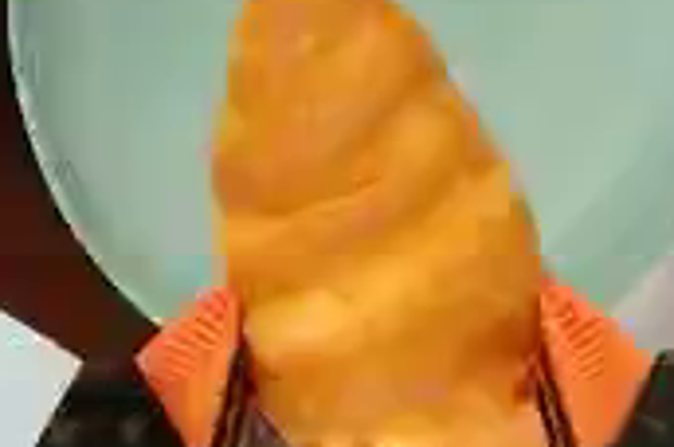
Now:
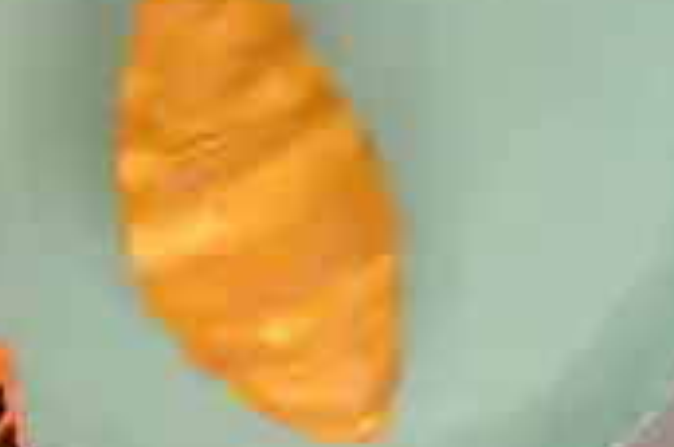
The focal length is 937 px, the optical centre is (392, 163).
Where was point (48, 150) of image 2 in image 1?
[137, 12]
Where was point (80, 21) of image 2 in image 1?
out of view
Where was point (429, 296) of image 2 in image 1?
hidden
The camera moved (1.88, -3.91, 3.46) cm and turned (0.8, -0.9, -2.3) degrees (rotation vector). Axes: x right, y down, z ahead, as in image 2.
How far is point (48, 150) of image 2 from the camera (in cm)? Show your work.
In image 1: (137, 12)
Lens distortion: small
Corrected for the turn = (137, 12) rotated by (-0.8, 0.9, 2.3) degrees = (159, 16)
Parallax in y = 16 - 150 = -134 px
Pixels from centre = 16 - 163 = -147 px
Depth = (focal length · move down - pixels from centre · move ahead) / parallax = (937 · (-3.91) - (-147) · 3.46) / (-134) = (-3663.67 - (-508.62)) / (-134) = -3155.05 / (-134) = 23.5 cm
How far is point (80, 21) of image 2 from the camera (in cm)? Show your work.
In image 1: out of view, so can't triangulate
Estimated depth ≈ 22.7 cm
